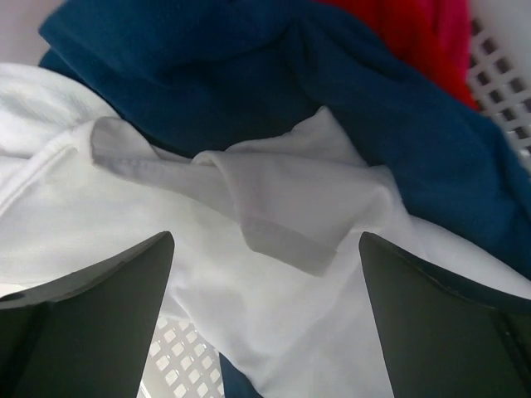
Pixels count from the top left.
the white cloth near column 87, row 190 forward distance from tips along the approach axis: 1.3 inches
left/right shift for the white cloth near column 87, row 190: 3.7 inches left
